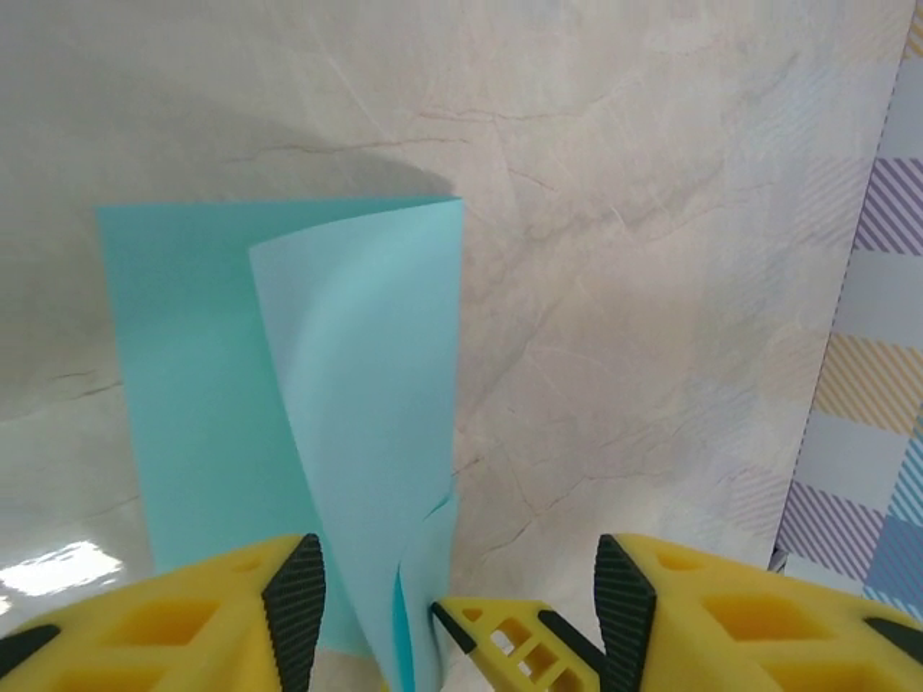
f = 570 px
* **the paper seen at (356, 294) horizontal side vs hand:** left
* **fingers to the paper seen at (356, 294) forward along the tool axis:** 7.5 cm
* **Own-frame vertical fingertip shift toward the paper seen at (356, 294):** up
